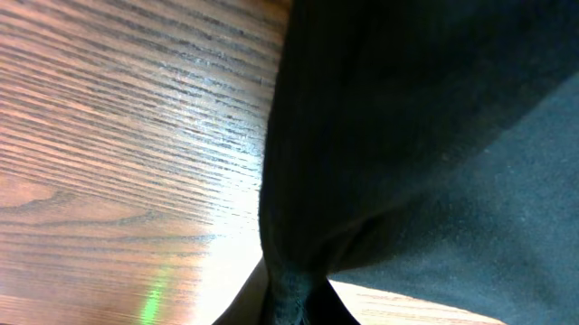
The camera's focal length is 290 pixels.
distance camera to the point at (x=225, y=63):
68 mm.
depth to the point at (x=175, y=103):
76 mm.
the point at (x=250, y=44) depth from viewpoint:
64 mm.
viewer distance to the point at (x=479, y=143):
77 mm.
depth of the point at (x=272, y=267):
80 mm.
